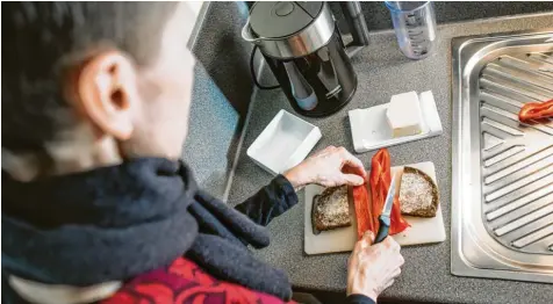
Q1. the white square bowl how wide
Tell me briefly.
A1. The white square bowl: about 0.10 m.

Q2. What would a ruler say the white rectangular plate @ x=350, y=232 is, lengthwise? Tell me briefly.
A2. I'd put the white rectangular plate @ x=350, y=232 at 0.24 m.

Q3. Find the depth of the white tray @ x=380, y=129. Tell me briefly.
A3. I'd estimate 1.69 m.

Q4. Measure the width of the dark rye bread @ x=417, y=194 from the image. Tell me briefly.
A4. About 0.07 m across.

Q5. Need to know how long the white square bowl is before moving on. Tell me briefly.
A5. It measures roughly 0.14 m.

Q6. From the image, estimate how long the white tray @ x=380, y=129 really is. Tell me briefly.
A6. It's about 0.17 m long.

